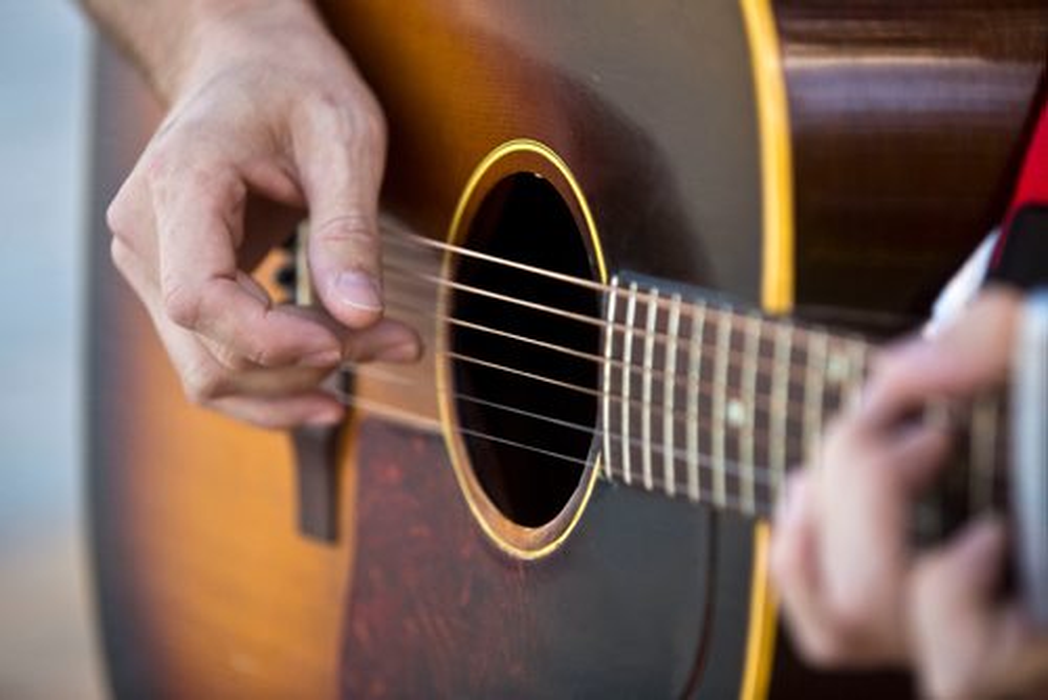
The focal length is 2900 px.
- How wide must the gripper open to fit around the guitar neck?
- 2.0 in
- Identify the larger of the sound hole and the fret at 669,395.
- The sound hole
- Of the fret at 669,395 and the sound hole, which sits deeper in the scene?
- The sound hole
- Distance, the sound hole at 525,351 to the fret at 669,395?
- 6.2 in
